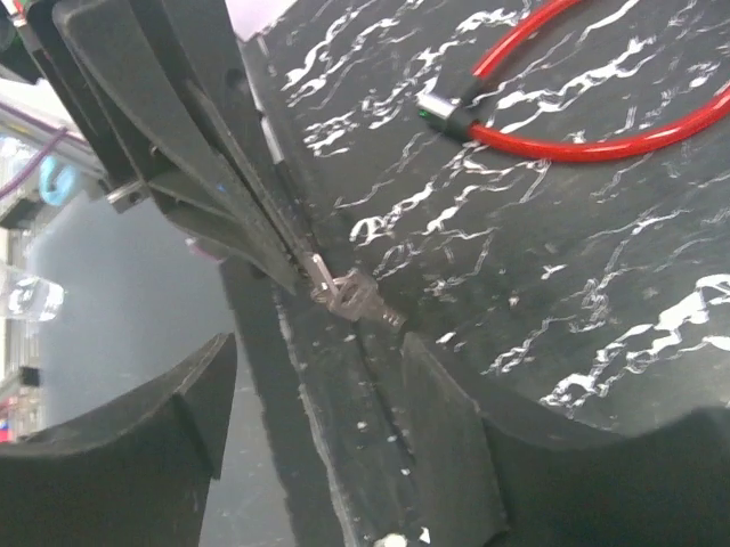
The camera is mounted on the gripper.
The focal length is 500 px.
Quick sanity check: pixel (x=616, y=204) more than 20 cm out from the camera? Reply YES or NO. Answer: YES.
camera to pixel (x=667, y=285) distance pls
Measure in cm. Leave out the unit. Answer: 33.3
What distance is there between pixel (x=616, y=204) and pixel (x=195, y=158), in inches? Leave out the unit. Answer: 12.0
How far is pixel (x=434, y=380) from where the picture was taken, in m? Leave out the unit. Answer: 0.104
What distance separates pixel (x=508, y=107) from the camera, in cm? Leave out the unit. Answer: 43.4
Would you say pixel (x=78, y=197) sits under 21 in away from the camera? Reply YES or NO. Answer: NO.
